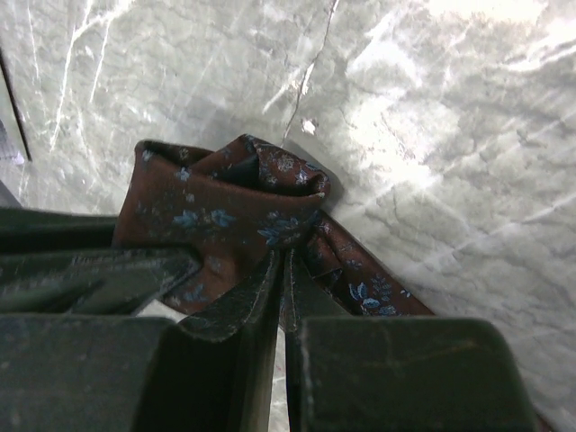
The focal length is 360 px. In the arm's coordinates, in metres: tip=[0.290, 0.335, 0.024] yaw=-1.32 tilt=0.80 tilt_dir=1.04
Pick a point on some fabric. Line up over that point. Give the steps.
Fabric: pixel (237, 202)
Going straight down, the gripper lands at: (296, 249)
Gap right in the picture ≈ -0.004 m
Gap up in the picture ≈ 0.030 m
Picture right, in the arm's axes = (cos(yaw), sin(yaw)) = (cos(-1.32), sin(-1.32)) = (0.248, -0.969)
Picture up, in the arm's axes = (-sin(yaw), cos(yaw)) = (0.969, 0.248)
Move = gap right × picture right + gap up × picture up = -0.004 × (0.248, -0.969) + 0.030 × (0.969, 0.248) = (0.028, 0.011) m
New position = tip + move = (0.290, 0.335) + (0.028, 0.011) = (0.318, 0.346) m
Length of the move = √(0.028² + 0.011²) = 0.030 m
Lined up before the move (within 0.02 m)? 0.030 ≥ 0.02, so no
